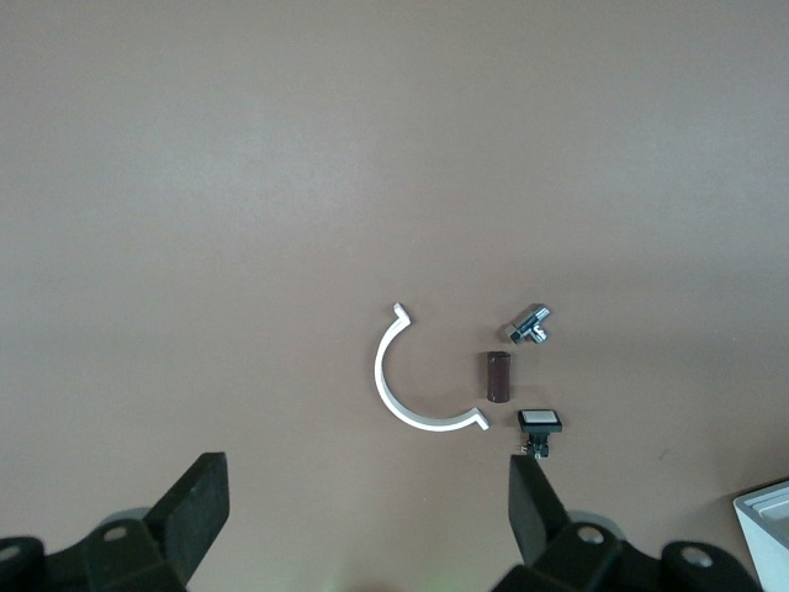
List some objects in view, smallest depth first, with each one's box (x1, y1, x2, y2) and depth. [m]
- dark brown cylinder: [487, 352, 510, 403]; 0.601 m
- white curved plastic part: [375, 303, 489, 432]; 0.619 m

